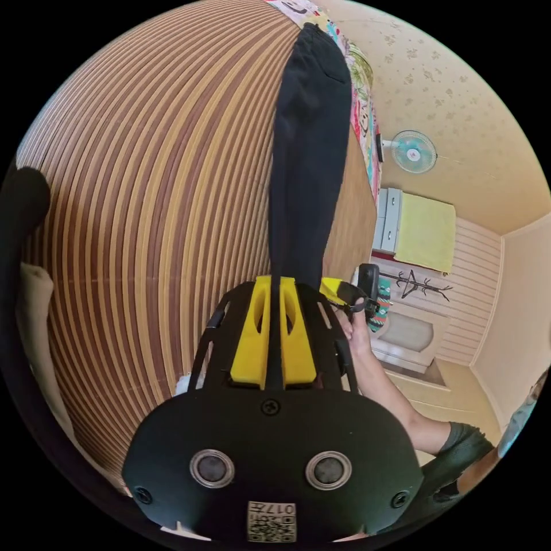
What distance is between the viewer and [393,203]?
1.521 metres

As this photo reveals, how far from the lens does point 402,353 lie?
6.317ft

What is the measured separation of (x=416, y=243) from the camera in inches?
58.55

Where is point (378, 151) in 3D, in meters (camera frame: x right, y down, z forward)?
(0.696, -0.886, 0.757)

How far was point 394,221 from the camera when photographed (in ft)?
5.063

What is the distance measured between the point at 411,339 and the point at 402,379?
37.67 inches

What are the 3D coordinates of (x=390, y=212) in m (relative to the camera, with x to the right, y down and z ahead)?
(1.364, -0.820, 1.557)

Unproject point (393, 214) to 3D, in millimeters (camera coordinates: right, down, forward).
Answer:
(1388, -786, 1537)

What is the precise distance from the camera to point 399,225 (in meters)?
1.523

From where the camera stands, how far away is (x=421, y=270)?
5.348ft

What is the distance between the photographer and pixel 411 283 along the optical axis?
1.740 metres

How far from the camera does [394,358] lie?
198.6 centimetres

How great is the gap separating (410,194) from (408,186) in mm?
191

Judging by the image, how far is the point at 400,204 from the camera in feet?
4.826
